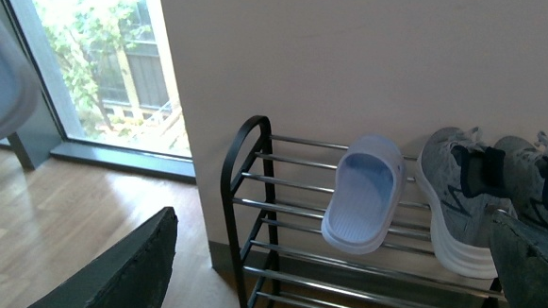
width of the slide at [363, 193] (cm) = 9.0
